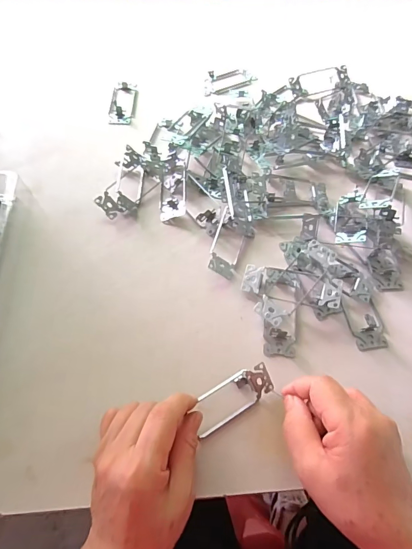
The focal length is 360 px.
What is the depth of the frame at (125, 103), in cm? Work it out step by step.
Endpoints: (126, 82), (117, 125)
Real span ≈ 6.9 cm
Span in the image = √((126 − 117)² + (125 − 82)²) = 44 px
Distance from the camera = focal length × real span ÷ span in the image = 360 × 6.9 ÷ 44 = 56.5 cm
